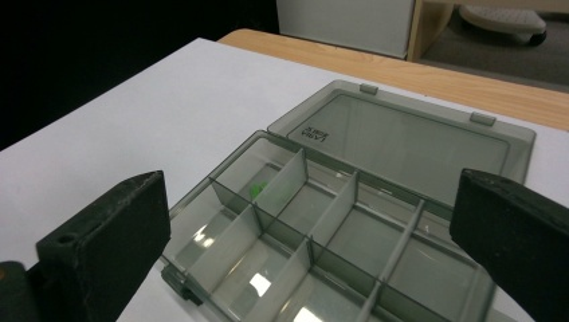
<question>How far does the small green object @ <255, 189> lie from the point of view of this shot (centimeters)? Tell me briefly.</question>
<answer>Estimated at 26.4 cm.</answer>
